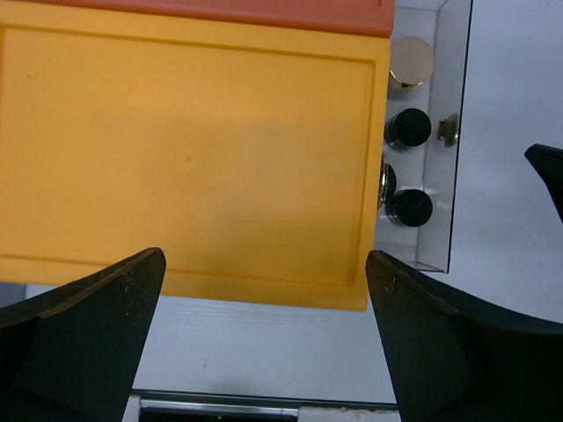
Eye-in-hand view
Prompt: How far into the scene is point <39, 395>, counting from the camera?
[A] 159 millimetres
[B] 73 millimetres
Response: B

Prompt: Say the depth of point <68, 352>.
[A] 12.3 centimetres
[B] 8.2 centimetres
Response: B

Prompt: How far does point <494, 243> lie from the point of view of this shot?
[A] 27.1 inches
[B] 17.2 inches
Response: B

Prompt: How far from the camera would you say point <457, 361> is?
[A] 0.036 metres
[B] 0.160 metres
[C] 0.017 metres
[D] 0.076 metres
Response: D

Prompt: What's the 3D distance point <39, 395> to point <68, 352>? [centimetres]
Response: 1.1 centimetres

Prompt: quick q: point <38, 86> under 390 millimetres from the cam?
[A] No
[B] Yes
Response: B

